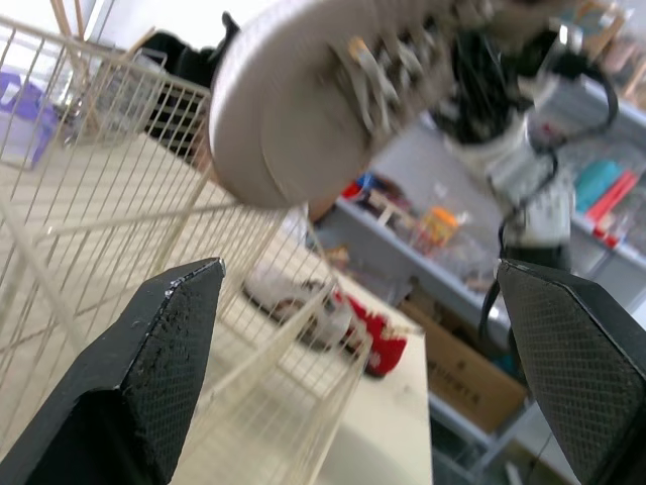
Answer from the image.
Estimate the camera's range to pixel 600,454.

6.4 cm

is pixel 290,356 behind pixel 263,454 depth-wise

yep

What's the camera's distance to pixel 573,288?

7.2 cm

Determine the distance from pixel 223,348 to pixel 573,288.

39.5 cm

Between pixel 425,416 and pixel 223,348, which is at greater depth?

pixel 425,416

